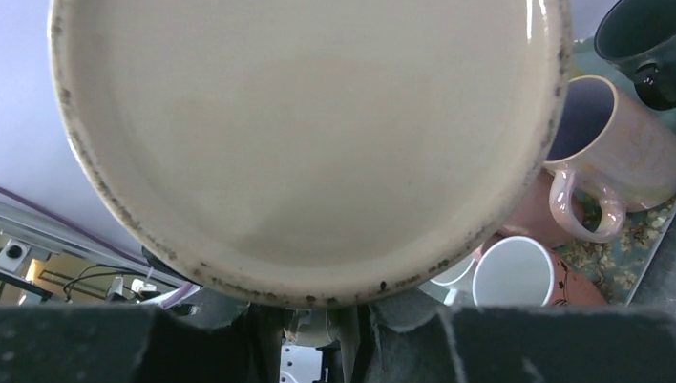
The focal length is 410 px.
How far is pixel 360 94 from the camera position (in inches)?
3.29

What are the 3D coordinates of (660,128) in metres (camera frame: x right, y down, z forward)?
(0.266, -0.052, 0.352)

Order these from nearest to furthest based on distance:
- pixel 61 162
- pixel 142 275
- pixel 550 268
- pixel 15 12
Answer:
pixel 550 268 → pixel 15 12 → pixel 61 162 → pixel 142 275

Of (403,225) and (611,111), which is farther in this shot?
(611,111)

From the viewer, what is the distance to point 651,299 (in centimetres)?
36.8

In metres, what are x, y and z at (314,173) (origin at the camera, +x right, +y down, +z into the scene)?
(-0.005, -0.004, 0.084)

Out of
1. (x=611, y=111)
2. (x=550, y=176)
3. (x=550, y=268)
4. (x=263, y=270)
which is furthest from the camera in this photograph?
(x=550, y=176)

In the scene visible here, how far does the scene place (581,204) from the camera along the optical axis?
0.45 m

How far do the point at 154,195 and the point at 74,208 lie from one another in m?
0.74

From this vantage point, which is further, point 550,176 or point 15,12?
point 15,12

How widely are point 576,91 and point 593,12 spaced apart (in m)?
0.31

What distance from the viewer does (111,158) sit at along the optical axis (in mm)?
78

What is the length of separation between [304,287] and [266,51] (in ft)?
0.15

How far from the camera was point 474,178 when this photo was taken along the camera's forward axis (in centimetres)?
8.7

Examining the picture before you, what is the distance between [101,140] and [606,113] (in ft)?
1.38

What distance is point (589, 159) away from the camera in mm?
353

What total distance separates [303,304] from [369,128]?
3.7cm

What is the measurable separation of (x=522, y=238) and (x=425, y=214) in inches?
12.67

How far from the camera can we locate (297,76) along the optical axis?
82 mm

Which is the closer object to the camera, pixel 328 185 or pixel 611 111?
pixel 328 185

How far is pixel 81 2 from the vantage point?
0.246 ft

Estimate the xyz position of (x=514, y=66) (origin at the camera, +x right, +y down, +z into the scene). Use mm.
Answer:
(36, -25, 85)

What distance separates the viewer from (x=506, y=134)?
86 millimetres
